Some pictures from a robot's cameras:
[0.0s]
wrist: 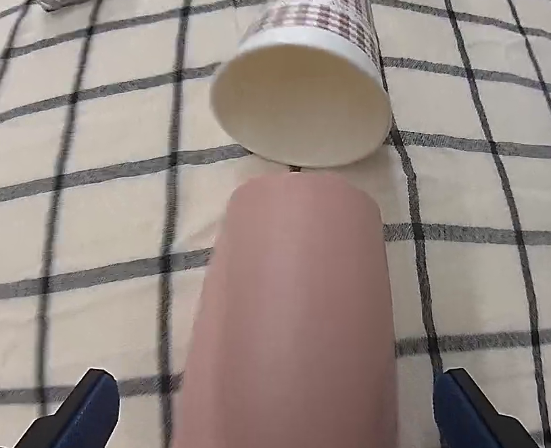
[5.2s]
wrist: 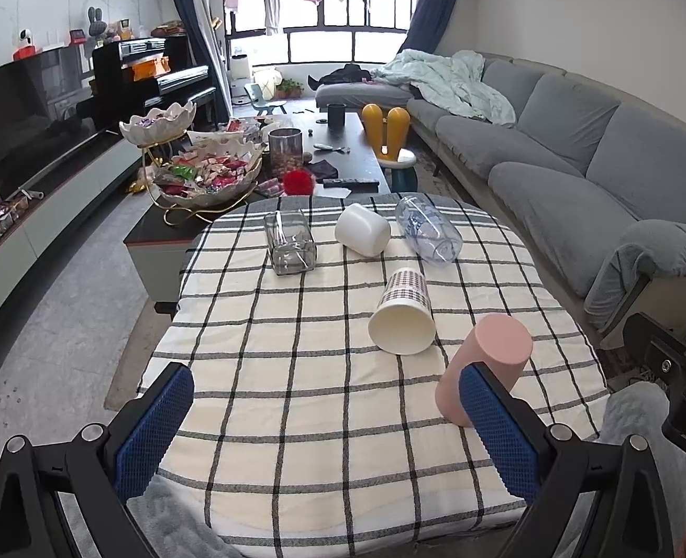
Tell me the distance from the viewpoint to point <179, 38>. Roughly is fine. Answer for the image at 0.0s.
22 centimetres
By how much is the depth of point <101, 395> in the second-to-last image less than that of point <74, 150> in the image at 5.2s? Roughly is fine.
131 centimetres
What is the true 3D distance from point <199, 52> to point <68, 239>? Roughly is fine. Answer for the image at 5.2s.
243 centimetres
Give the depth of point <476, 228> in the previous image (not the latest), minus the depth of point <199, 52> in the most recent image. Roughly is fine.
-232 centimetres
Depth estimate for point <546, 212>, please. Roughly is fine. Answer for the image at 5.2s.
87 centimetres
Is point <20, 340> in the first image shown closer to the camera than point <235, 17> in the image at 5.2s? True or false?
True
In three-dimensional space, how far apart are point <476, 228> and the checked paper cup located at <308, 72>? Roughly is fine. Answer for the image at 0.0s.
12 centimetres
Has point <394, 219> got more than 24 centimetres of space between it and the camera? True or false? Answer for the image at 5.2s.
True
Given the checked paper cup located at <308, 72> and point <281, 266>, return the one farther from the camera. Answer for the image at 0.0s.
The checked paper cup located at <308, 72>
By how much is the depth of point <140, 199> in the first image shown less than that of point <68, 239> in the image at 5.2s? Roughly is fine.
118 centimetres
